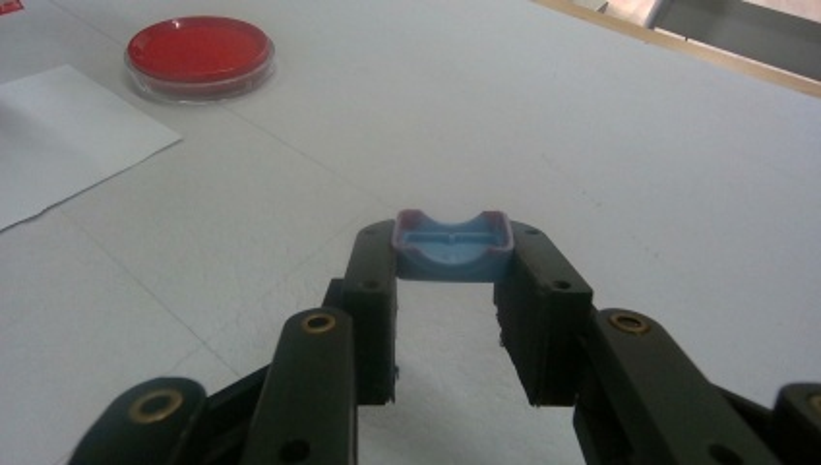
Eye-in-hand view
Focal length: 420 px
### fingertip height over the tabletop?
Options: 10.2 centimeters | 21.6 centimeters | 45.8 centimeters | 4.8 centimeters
4.8 centimeters

